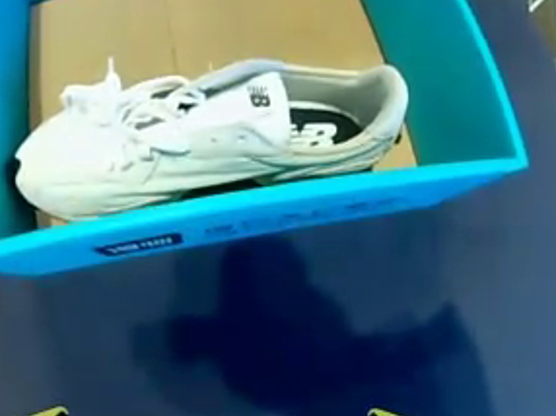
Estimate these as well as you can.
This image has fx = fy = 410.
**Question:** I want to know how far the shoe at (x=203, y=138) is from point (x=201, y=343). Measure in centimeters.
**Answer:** 17.2 centimeters

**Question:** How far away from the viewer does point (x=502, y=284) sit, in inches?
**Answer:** 15.0 inches

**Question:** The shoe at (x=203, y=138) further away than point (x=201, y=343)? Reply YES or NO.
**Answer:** NO

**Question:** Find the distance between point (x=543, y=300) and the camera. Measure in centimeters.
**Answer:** 39.1 centimeters

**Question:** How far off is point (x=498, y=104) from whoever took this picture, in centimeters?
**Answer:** 26.0 centimeters

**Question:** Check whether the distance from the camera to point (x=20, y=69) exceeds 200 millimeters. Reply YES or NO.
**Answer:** YES

